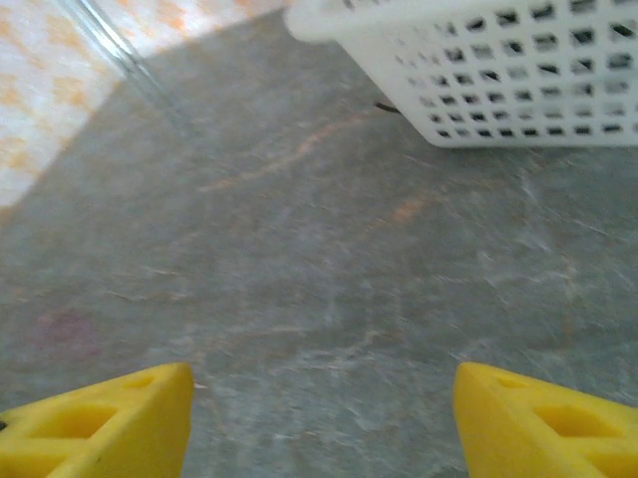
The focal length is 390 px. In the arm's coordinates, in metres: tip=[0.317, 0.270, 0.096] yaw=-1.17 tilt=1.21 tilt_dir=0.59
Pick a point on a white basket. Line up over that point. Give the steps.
White basket: at (479, 72)
Going straight down, the gripper lands at: (418, 448)
Offset right in the image ≈ 0.064 m
Offset up in the image ≈ 0.113 m
Image right, in the arm's axes = (cos(yaw), sin(yaw)) = (cos(-1.17), sin(-1.17)) = (0.390, -0.921)
Image up, in the arm's axes = (-sin(yaw), cos(yaw)) = (0.921, 0.390)
Move = offset right × image right + offset up × image up = 0.064 × (0.390, -0.921) + 0.113 × (0.921, 0.390) = (0.129, -0.015) m
Target = tip + move = (0.317, 0.270) + (0.129, -0.015) = (0.446, 0.255) m
Length of the move = √(0.129² + (-0.015)²) = 0.130 m
Lined up before the move (within 0.02 m)? 0.130 ≥ 0.02, so no
